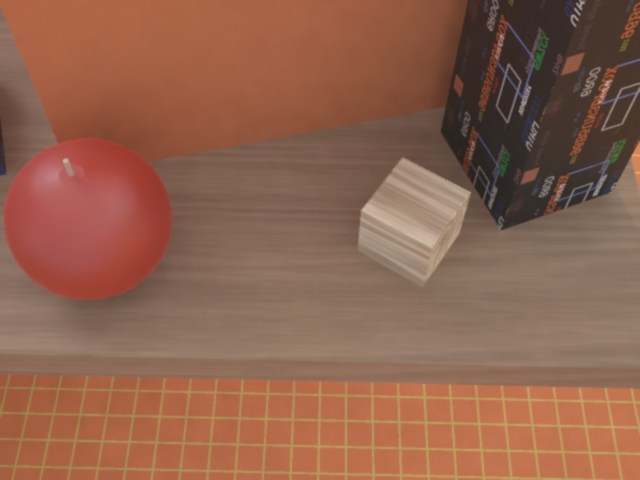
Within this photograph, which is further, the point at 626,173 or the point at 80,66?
the point at 626,173

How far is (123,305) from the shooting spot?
41.7cm

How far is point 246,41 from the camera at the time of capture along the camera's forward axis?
0.408 m

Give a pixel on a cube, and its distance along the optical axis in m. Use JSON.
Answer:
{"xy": [412, 221], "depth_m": 0.398}

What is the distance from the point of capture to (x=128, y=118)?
43.3cm

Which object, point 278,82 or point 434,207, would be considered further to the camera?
point 278,82

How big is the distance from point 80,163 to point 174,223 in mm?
82

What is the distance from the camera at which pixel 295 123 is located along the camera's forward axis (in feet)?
1.542

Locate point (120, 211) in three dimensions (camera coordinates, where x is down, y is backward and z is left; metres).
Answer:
(-0.013, -0.369, 0.091)

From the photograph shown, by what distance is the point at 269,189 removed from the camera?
457 mm

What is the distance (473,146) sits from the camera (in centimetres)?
44.2

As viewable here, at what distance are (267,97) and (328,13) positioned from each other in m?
0.063

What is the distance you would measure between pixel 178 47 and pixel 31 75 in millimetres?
72

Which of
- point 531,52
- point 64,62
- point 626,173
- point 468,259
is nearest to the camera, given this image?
point 531,52

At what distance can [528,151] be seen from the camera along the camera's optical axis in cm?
38.5

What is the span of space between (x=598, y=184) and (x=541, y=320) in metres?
0.086

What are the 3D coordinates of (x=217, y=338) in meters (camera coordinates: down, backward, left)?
(0.050, -0.407, 0.052)

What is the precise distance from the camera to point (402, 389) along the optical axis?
1226mm
